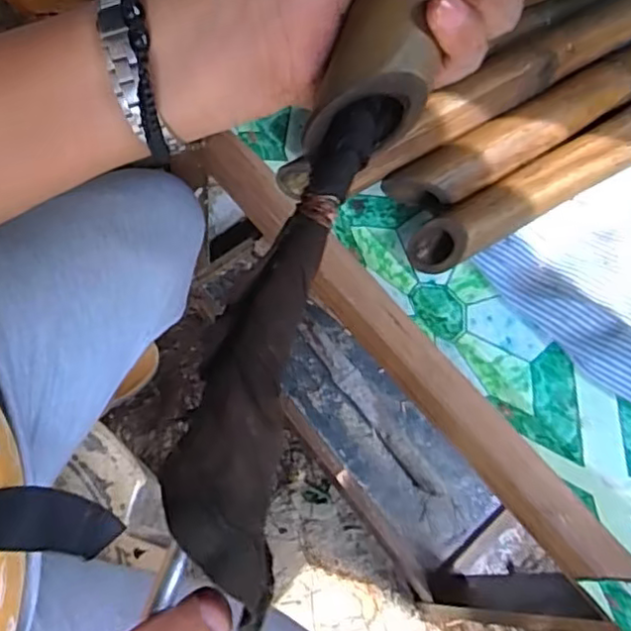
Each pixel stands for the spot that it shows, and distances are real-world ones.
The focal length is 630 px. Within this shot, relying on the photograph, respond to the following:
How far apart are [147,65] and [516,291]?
0.928 feet

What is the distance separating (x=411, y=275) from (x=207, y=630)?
27.2 cm

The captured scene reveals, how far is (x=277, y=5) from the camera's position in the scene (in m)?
0.192

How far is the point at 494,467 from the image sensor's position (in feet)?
1.614

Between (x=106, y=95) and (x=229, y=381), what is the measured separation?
11.4 cm

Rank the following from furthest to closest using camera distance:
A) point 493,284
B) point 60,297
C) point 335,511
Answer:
point 335,511 → point 60,297 → point 493,284

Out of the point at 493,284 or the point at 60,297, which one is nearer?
the point at 493,284

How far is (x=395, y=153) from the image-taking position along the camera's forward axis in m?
0.379

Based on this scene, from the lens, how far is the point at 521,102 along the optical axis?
41.4cm

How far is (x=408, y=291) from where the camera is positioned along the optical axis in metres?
0.419

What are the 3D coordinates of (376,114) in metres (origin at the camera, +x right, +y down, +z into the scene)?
(0.020, -0.067, 0.203)

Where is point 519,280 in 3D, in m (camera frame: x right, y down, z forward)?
(0.121, -0.027, 0.412)

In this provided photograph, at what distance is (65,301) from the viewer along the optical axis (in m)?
0.476

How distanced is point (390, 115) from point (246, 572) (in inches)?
5.48

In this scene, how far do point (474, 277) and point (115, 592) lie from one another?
30.0 cm

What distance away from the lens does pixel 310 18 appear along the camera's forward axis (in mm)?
193

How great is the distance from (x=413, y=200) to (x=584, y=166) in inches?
4.11

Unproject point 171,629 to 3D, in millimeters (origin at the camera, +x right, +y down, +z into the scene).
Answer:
(-37, 73, 169)

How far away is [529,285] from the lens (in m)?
0.412

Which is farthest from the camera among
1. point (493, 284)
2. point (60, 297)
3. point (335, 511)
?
point (335, 511)

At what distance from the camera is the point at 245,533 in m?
0.176

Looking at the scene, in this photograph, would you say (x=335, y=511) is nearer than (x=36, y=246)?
No
